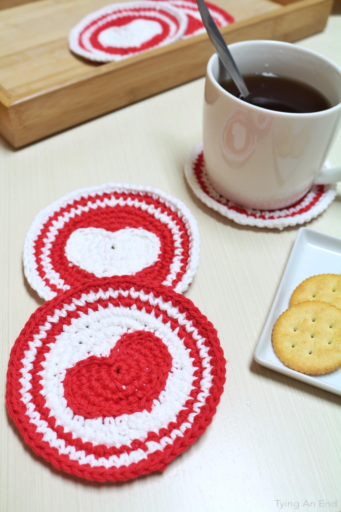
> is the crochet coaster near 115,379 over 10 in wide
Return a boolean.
False
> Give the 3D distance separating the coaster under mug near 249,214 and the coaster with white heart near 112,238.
3.9 in.
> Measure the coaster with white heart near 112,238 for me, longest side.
4.5 in.
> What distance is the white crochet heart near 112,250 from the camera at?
15.9 in.
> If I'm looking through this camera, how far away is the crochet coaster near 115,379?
13.8 in.
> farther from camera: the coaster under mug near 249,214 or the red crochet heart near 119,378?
The coaster under mug.
